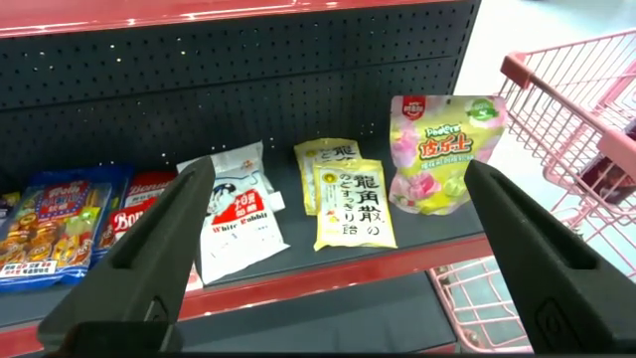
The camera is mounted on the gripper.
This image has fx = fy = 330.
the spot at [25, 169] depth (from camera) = 23.4 inches
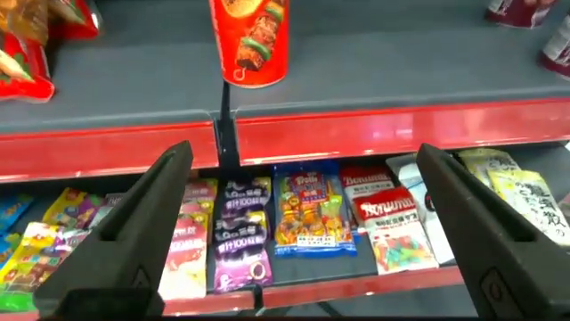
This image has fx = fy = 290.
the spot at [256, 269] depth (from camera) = 21.7 inches
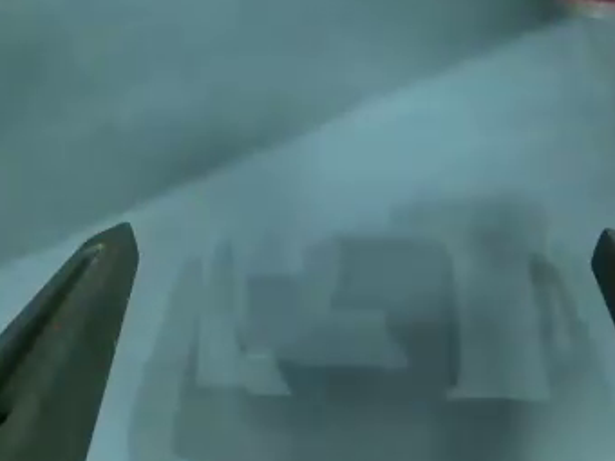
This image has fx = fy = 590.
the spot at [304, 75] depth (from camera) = 8.8 inches
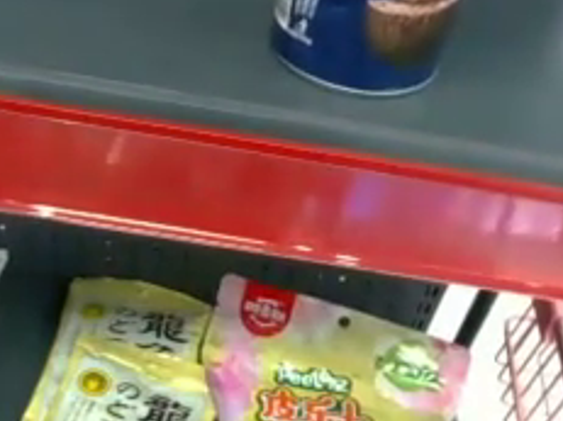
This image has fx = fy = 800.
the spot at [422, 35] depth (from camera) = 11.4 inches
